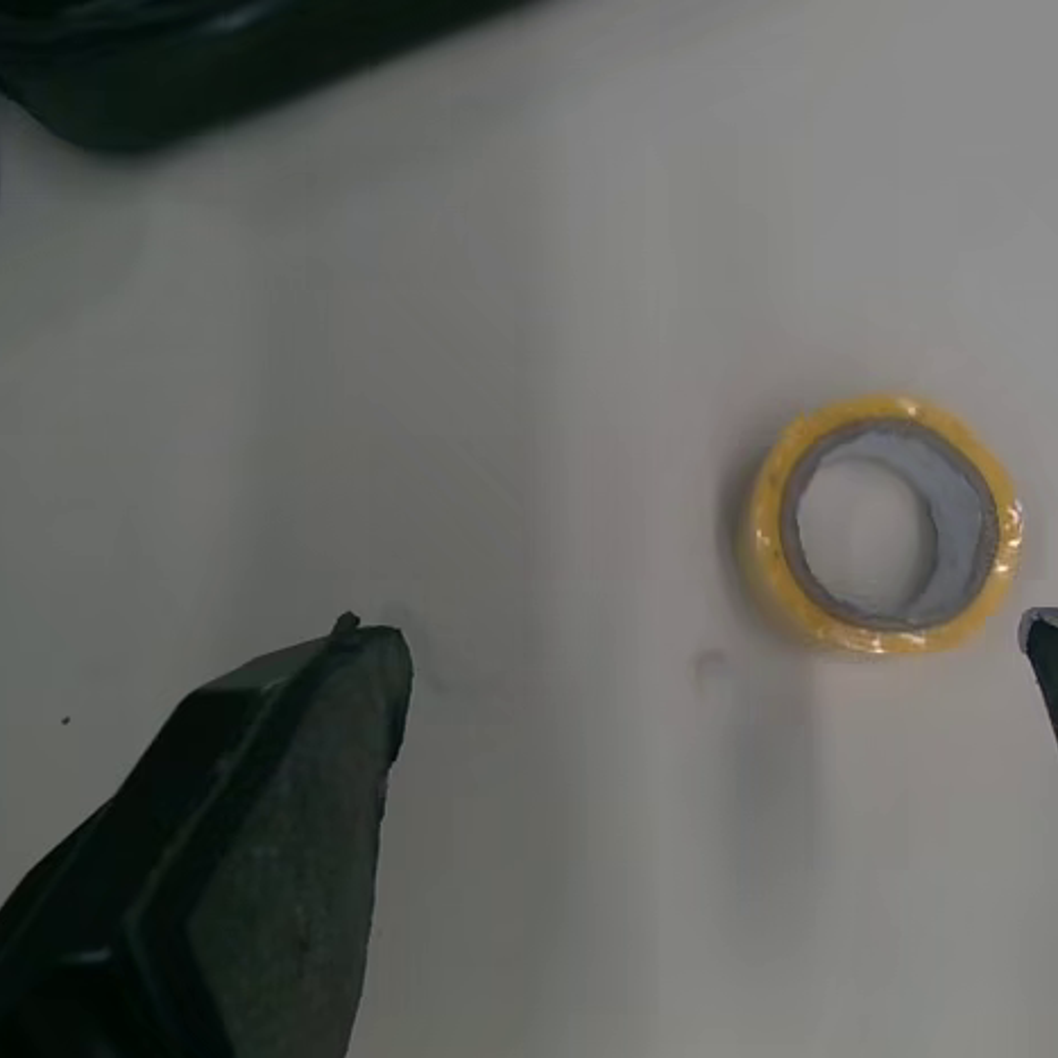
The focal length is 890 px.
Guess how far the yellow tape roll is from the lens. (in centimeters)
Approximately 14.9 cm.
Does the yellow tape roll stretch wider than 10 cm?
No.
